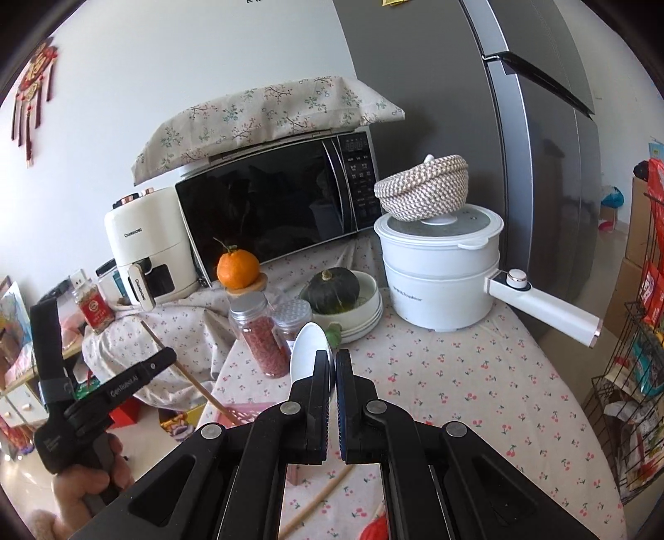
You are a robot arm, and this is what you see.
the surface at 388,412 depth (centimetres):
8
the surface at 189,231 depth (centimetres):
47
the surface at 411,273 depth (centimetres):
39
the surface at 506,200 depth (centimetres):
42
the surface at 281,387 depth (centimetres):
40
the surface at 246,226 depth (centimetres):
51
